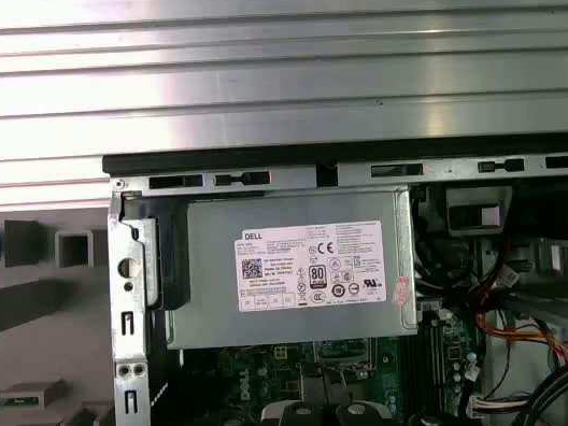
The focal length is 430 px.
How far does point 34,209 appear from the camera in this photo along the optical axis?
383 mm

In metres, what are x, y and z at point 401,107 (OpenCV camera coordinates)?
(0.107, -0.096, 0.383)

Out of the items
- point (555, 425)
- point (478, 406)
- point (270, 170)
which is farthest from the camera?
point (555, 425)

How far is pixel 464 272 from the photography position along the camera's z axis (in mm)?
353

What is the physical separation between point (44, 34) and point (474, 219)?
1.294 ft

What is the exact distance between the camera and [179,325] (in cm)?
22.1

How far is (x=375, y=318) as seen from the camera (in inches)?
8.68

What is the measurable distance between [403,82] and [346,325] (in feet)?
0.831

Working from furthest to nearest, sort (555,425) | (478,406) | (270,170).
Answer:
(555,425) → (478,406) → (270,170)

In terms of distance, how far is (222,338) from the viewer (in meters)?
0.221

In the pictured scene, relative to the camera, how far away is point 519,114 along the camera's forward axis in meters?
0.381

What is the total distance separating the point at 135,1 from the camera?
15.25 inches

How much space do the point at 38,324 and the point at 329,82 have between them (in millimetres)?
334

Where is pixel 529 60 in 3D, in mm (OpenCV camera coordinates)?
(227, -141, 383)

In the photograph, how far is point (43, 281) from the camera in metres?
0.368

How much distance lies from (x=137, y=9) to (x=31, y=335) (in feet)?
0.997

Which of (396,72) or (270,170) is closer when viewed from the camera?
(270,170)

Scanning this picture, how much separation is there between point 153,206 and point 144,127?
0.196 m

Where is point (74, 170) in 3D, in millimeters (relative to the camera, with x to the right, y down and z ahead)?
(-187, -38, 384)

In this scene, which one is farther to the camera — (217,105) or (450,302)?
(217,105)

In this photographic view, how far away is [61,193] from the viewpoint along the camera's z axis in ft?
1.259

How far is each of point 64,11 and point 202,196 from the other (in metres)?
0.290

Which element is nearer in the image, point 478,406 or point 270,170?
point 270,170
